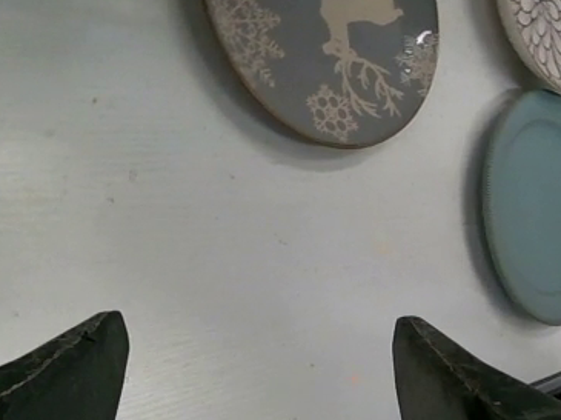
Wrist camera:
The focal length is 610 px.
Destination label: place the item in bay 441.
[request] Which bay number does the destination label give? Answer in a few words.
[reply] Bay 441
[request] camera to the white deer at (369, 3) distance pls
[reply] Estimated at 462 mm.
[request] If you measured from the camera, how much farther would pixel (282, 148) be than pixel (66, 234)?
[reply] It's 89 mm farther away.
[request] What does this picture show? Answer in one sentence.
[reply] Two black gripper fingers are above a pale, mostly bare surface, with a grey dish decorated with a deer and snowflakes at the top and parts of a blue-green dish and a patterned cream dish at the right.
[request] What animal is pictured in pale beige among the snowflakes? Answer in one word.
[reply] Deer
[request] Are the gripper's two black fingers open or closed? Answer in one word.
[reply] Open
